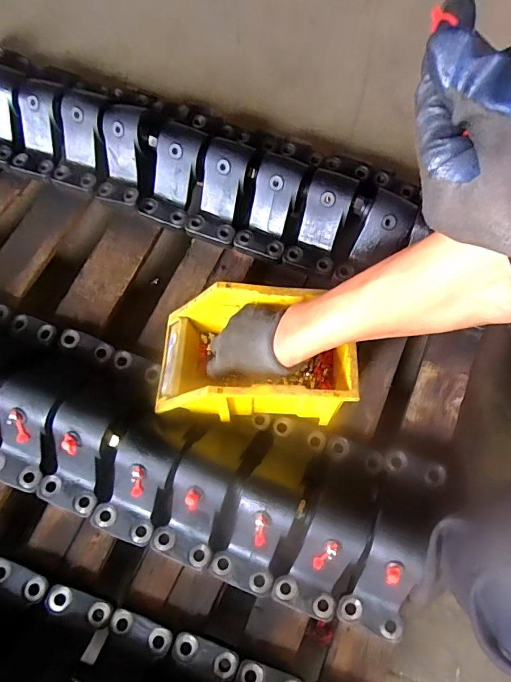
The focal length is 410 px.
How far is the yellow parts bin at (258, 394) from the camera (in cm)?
54.6
